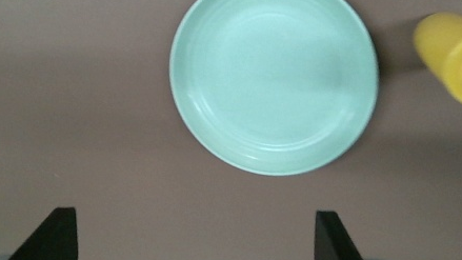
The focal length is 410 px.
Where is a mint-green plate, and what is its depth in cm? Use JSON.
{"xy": [274, 74], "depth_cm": 40.5}
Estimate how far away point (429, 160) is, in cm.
38.7
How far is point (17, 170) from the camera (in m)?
0.534
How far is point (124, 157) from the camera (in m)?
0.482
